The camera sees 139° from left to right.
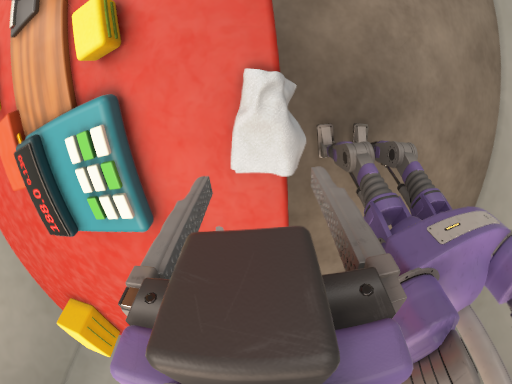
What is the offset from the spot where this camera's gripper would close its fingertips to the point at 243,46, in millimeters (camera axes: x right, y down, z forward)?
(-20, -180, 61)

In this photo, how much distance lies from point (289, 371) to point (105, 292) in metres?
0.79

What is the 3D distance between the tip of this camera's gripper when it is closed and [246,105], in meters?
0.13

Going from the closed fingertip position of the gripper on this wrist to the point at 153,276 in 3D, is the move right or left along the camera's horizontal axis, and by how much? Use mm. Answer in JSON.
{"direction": "left", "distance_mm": 46}

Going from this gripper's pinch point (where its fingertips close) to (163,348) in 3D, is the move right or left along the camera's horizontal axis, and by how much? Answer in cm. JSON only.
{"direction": "left", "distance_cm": 1.8}

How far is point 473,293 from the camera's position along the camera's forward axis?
0.22m

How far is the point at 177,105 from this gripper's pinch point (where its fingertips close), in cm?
19.0

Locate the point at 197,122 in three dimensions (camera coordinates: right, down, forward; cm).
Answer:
(-8.3, -9.8, 28.1)

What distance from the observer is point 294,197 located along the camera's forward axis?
120.4 cm

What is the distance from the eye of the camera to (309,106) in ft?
3.13

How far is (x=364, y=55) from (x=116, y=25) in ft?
3.46

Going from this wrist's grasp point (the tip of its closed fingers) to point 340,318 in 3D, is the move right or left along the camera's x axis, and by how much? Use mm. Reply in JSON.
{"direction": "right", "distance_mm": 19}

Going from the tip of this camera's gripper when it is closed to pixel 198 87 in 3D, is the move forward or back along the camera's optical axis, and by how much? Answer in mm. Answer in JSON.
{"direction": "forward", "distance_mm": 88}

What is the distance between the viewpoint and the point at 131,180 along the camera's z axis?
291mm

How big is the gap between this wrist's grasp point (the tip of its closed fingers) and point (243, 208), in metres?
0.19

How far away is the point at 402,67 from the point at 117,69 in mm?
1243

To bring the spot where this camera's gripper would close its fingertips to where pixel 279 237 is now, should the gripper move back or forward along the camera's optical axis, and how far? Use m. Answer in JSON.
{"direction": "back", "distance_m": 0.122}

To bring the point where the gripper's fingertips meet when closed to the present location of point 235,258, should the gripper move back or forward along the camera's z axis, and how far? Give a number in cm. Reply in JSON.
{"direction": "back", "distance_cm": 12.6}

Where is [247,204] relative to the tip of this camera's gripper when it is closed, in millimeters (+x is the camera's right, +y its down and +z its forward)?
(-18, 30, 177)

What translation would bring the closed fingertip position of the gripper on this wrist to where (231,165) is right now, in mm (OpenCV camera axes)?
(-40, -30, 139)
